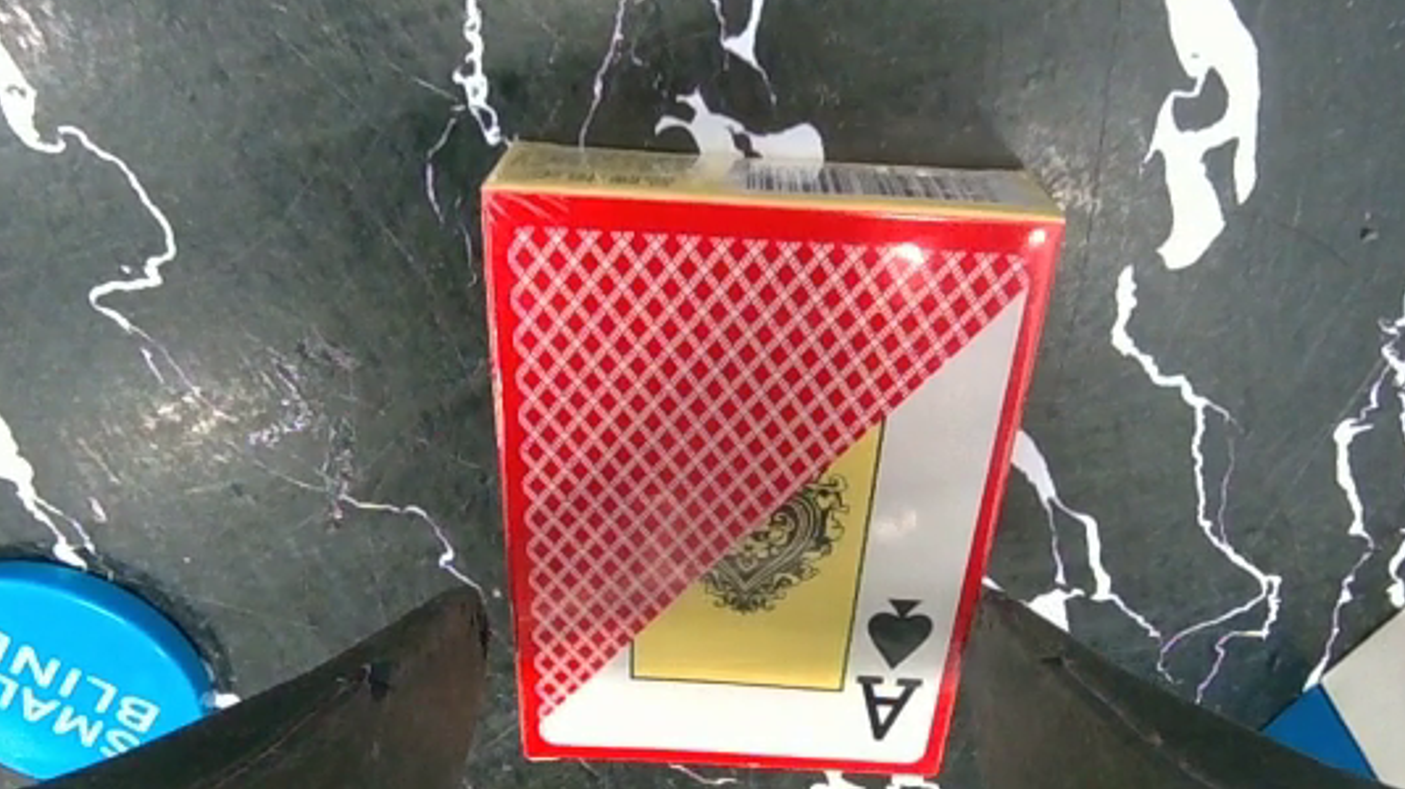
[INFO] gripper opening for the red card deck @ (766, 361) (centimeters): 6.3
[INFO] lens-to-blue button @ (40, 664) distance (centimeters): 17.3
